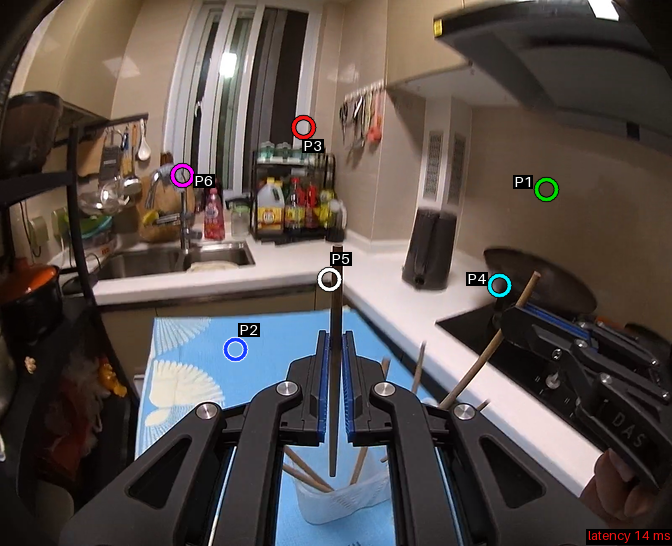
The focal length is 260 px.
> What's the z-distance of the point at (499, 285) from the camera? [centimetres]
~51.5 centimeters
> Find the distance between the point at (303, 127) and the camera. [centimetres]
~123.8 centimeters
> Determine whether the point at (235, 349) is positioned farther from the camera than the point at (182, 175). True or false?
false
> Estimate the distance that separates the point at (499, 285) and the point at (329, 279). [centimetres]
~53.3 centimeters
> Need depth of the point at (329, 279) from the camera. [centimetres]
~86.4 centimeters
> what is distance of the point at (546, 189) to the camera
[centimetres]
~63.5 centimeters
